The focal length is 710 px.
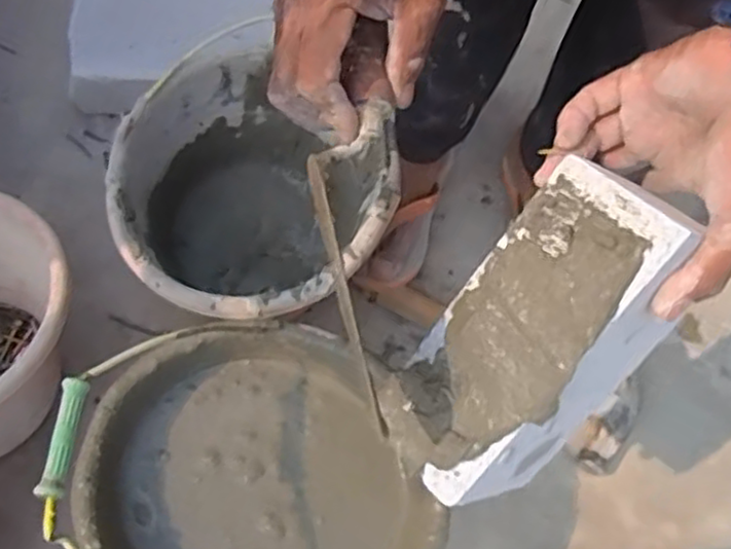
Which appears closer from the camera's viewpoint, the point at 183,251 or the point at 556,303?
the point at 556,303

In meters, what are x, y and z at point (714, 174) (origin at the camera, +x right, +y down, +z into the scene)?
(0.159, -0.047, 0.354)

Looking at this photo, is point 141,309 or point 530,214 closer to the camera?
point 530,214

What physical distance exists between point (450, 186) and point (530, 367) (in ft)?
1.730

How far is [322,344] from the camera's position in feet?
1.981

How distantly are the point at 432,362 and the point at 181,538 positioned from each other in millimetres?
305

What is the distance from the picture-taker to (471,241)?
0.889m

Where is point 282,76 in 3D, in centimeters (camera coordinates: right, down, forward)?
(-5.0, -11.6, 40.6)

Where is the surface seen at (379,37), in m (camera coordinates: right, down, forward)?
(0.007, -0.142, 0.425)

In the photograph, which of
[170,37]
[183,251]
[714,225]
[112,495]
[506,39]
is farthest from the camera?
[170,37]

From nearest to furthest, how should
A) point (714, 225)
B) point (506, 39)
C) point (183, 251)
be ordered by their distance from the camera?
point (714, 225) → point (506, 39) → point (183, 251)

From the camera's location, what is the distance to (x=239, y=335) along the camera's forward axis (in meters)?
0.593

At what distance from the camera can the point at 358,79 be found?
41.6 centimetres

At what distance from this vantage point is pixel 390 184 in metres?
0.657

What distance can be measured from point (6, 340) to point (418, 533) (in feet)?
1.646

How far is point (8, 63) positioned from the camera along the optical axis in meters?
0.913

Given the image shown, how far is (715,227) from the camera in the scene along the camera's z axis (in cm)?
36.2

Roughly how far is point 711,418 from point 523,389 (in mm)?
529

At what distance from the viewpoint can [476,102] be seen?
2.493ft

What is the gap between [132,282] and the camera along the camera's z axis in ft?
2.740

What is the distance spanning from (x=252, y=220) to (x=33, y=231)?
0.879ft

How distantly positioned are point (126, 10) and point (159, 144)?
0.288 m

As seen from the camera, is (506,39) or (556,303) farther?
(506,39)
